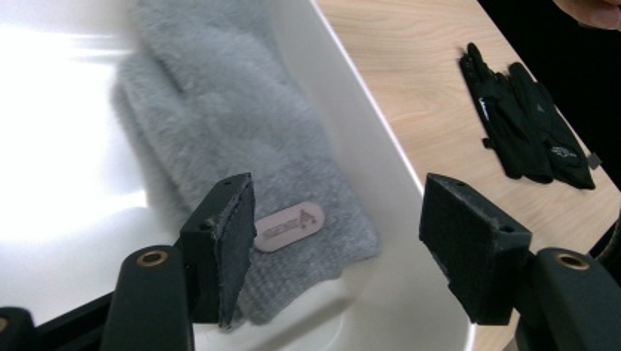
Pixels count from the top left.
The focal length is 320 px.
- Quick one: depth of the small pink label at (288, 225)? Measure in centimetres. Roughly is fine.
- That's 15cm.
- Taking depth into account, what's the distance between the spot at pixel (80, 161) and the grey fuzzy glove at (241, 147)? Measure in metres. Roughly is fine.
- roughly 0.10m
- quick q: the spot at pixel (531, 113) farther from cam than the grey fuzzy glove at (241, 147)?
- Yes.
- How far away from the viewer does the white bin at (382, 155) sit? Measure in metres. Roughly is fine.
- Looks like 0.18m.
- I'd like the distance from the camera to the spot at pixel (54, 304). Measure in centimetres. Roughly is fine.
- Close to 16cm.
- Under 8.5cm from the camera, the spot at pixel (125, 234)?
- No.
